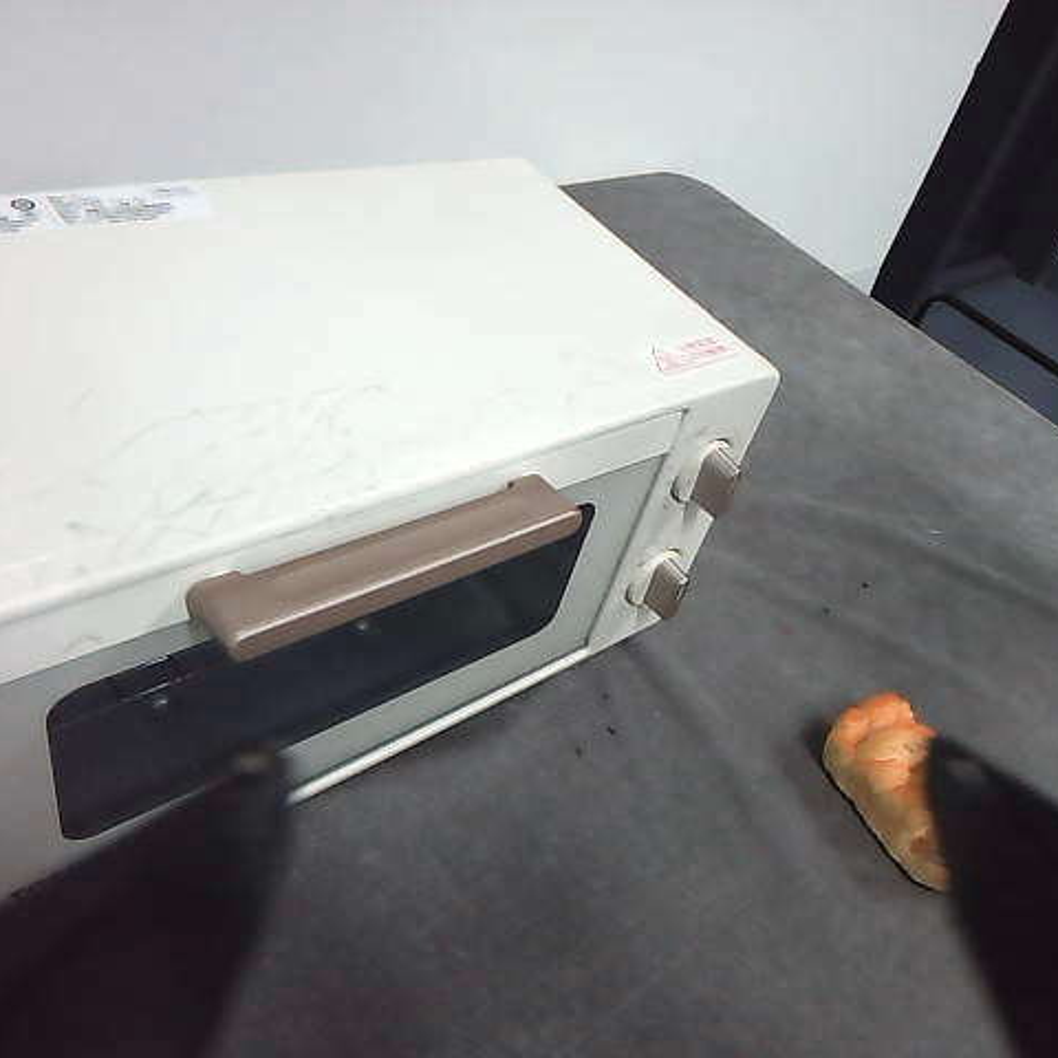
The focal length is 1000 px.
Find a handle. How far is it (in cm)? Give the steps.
Pixel: (389, 569)
Edge pixels: (205, 627), (576, 506)
Span in pixels = √((576 − 205)² + (627 − 506)²) = 390 px
Real span ≈ 13.4 cm
Distance from the camera = focal length × real span / span in pixels = 1000 × 13.4 / 390 = 34.4 cm
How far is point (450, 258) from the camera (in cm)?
44.9
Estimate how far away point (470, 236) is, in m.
0.469
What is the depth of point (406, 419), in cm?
35.7
